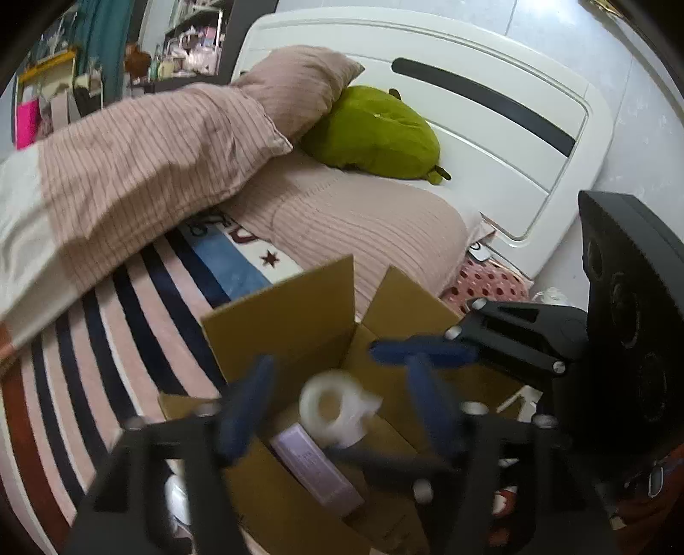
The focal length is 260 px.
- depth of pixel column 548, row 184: 45.0cm
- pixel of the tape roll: column 331, row 406
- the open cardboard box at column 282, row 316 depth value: 18.4cm
